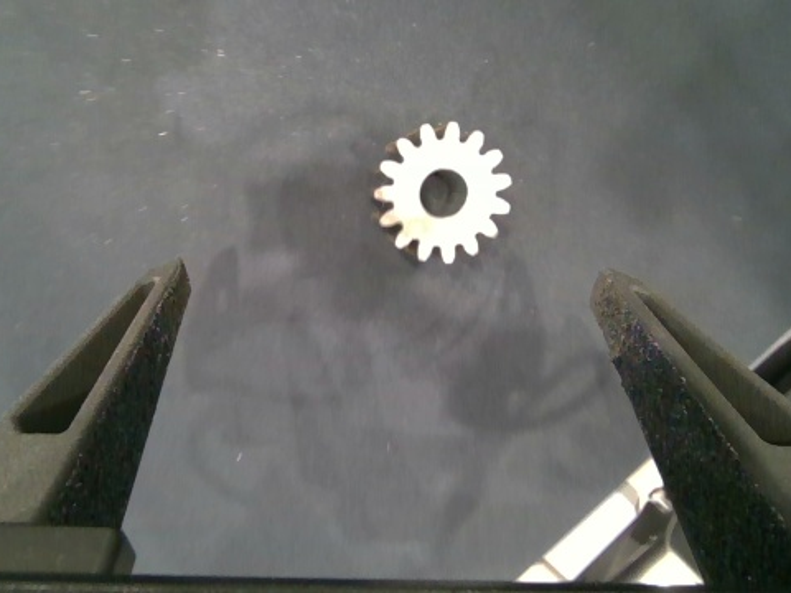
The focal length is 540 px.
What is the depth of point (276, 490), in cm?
21.0
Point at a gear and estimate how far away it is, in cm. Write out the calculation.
Pixel: (450, 155)
Opposite edges: (442, 134), (442, 257)
Span in the image = 257 − 134 = 123 px
Actual span ≈ 4.0 cm
Distance from the camera = focal length × actual span ÷ span in the image = 540 × 4.0 ÷ 123 = 17.6 cm
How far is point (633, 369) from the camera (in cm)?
10.5
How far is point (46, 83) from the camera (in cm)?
17.5
